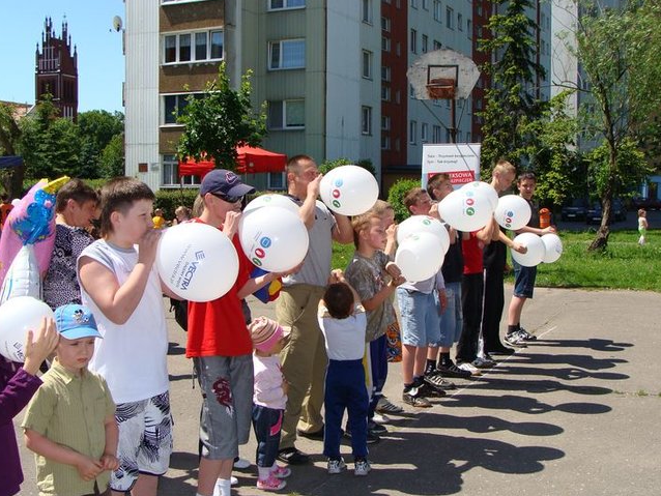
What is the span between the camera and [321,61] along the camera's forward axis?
3404cm

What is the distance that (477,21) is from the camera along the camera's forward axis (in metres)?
55.2

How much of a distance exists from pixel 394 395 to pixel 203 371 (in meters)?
3.28

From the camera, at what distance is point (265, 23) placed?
115 ft

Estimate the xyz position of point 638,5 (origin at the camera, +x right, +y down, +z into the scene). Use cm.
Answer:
(871, -685, 2114)

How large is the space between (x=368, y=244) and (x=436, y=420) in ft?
5.47

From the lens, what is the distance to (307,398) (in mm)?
5705

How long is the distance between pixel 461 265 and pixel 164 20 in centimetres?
3034

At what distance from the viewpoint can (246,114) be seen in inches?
923

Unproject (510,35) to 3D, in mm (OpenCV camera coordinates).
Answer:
(8538, -10088, 35522)

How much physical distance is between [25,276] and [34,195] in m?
0.59

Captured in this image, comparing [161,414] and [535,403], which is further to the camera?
[535,403]

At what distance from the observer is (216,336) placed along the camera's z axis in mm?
4012

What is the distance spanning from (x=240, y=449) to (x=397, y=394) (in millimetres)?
1990

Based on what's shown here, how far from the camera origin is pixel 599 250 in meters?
20.5

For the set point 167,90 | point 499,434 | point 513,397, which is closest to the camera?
point 499,434

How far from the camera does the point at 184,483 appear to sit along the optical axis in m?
4.85

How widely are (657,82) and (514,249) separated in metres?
14.5

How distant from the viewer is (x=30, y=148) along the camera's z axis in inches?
2052

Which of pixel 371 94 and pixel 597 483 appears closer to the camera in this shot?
pixel 597 483

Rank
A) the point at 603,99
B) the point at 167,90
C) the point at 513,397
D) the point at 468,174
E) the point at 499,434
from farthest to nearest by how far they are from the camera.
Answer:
the point at 167,90
the point at 603,99
the point at 468,174
the point at 513,397
the point at 499,434

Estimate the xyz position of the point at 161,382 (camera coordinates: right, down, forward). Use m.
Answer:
(-0.83, 0.66, 3.66)
